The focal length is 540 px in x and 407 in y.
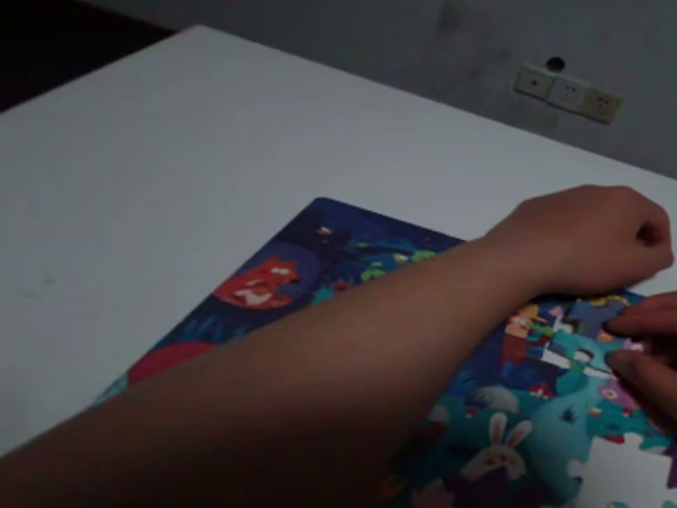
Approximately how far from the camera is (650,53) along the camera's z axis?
109.4 cm

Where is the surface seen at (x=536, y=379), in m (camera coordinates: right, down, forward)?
(0.101, 0.089, 0.273)

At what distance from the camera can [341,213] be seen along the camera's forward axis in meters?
0.373

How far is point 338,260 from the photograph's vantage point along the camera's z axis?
340 millimetres

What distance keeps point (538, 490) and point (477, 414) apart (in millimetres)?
57

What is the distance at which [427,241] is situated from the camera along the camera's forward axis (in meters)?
0.356

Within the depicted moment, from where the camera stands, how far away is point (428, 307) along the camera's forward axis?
9.33 inches

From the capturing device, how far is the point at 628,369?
25.7 cm

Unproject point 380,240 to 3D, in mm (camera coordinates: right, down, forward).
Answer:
(25, -11, 355)

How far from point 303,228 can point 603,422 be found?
23.3cm

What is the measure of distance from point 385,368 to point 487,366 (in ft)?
0.292

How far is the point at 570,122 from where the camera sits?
125.9 cm

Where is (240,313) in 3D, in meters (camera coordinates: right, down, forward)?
(-0.048, 0.042, 0.313)

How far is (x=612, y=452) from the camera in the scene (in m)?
0.237

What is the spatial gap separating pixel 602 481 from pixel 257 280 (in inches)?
9.08

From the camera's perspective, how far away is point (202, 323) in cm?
30.7
